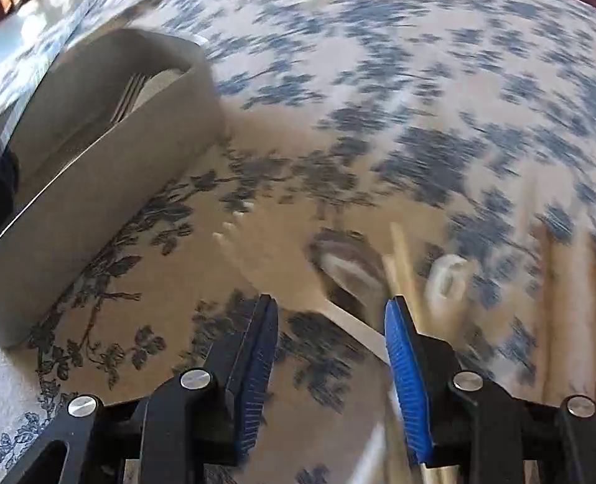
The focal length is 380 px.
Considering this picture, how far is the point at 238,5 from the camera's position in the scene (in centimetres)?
34.7

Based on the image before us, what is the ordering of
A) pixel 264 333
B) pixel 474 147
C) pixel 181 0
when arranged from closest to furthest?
pixel 264 333
pixel 474 147
pixel 181 0

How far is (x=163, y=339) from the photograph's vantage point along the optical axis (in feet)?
0.526

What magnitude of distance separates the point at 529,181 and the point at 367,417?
156 millimetres

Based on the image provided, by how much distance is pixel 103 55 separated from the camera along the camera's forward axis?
0.235m

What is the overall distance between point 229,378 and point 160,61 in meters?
0.228

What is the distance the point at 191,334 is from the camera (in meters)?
0.161

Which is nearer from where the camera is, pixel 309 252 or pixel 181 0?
pixel 309 252

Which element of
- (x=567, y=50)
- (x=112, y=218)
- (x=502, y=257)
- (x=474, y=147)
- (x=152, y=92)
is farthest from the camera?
(x=567, y=50)

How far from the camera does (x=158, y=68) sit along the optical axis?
236 millimetres

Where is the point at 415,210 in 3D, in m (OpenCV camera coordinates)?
(0.059, -0.015, 0.185)

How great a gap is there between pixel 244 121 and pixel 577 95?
0.261 metres

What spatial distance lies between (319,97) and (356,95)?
0.025 m

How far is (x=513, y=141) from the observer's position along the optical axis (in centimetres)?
20.6

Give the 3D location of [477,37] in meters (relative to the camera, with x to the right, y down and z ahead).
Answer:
(0.159, -0.184, 0.281)

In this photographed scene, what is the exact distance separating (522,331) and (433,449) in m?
0.108

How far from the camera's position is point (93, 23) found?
388 mm

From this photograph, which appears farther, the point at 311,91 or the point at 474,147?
the point at 311,91

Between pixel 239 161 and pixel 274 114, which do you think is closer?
pixel 239 161

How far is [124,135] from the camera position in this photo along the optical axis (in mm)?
166

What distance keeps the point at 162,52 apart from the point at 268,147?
105mm

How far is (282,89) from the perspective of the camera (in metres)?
0.250

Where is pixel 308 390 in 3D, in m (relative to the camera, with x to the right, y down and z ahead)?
(0.003, 0.059, 0.144)
